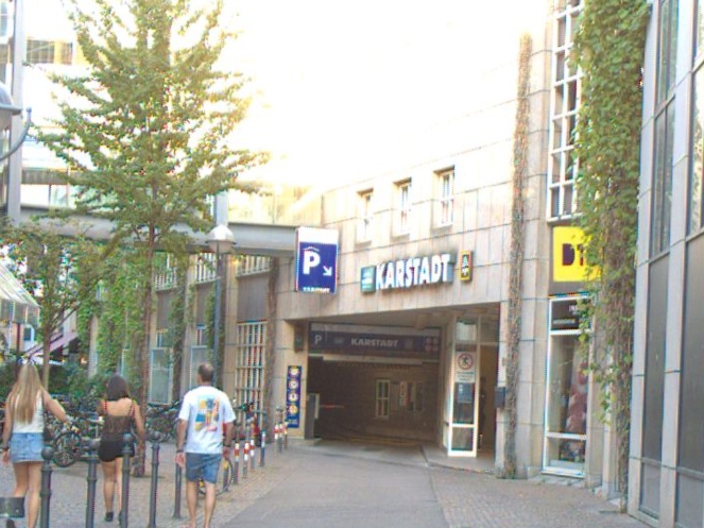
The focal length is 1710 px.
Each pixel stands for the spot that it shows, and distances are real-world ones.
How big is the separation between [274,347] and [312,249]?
563 cm

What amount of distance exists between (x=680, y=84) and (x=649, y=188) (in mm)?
2818

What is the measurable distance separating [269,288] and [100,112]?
18.0 m

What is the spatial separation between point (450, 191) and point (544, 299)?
5.54 metres

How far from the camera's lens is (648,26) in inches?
895

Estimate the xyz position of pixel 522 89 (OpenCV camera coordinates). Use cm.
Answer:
(325, -316, 3285)

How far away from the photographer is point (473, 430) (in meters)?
46.8

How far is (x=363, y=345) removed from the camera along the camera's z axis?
46.7 metres

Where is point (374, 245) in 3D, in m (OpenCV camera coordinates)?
(0.54, -0.40, 40.47)

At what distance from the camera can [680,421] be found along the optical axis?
18.6m

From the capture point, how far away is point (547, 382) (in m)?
32.0

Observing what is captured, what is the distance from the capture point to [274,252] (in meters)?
45.9

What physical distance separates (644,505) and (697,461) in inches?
147

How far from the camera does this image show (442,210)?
122 feet

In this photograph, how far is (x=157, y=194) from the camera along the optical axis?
1211 inches

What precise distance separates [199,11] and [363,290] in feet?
41.0

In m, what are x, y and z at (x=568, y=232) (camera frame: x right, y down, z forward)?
(3.37, -0.47, 26.62)

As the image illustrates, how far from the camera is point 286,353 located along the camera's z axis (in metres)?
46.5
